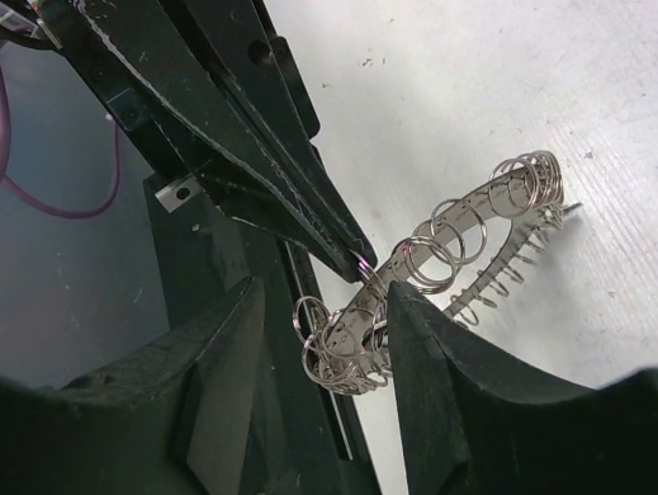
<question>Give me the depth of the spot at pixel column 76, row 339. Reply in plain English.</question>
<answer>The spot at pixel column 76, row 339 lies at roughly 53.3 centimeters from the camera.</answer>
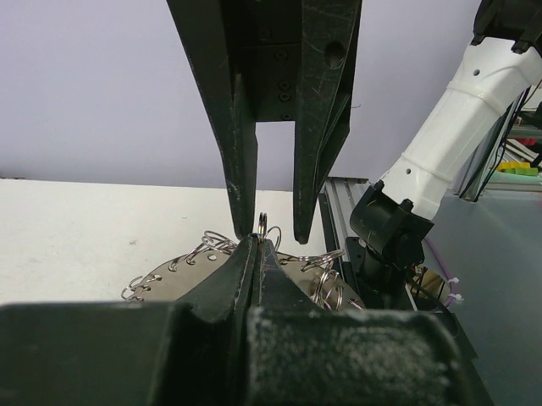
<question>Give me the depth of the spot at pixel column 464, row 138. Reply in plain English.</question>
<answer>The spot at pixel column 464, row 138 lies at roughly 35.5 centimeters from the camera.</answer>
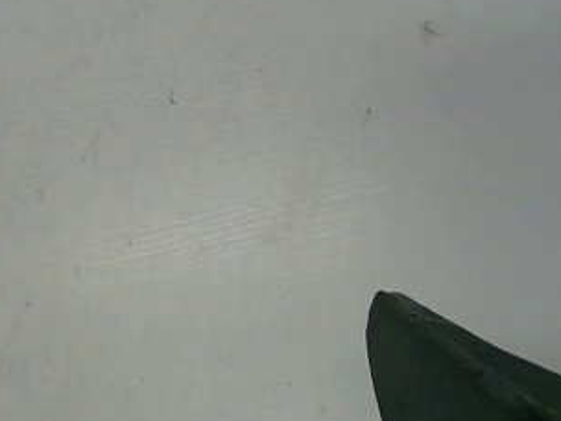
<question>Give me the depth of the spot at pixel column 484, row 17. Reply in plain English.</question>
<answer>The spot at pixel column 484, row 17 lies at roughly 38.4 centimeters from the camera.</answer>
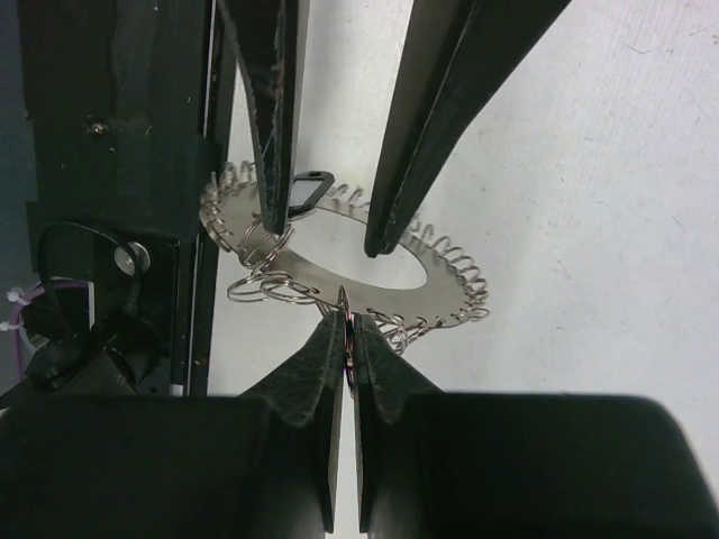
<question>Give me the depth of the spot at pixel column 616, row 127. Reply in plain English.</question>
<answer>The spot at pixel column 616, row 127 lies at roughly 34.3 centimeters from the camera.</answer>
